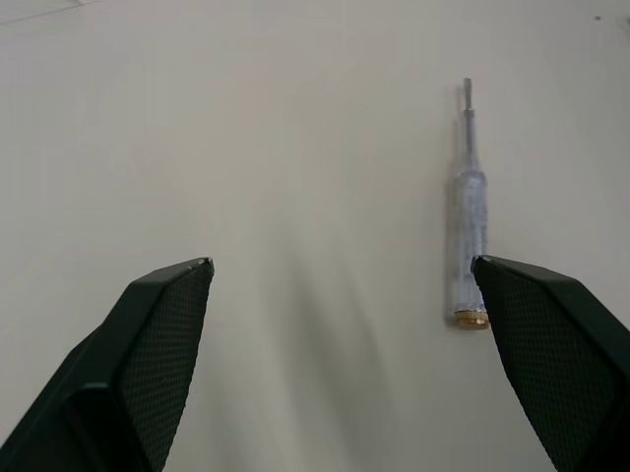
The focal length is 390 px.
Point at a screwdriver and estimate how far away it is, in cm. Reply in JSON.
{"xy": [471, 314], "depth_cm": 15.5}
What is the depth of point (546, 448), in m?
0.070
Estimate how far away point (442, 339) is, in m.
0.154
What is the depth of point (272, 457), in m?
0.144
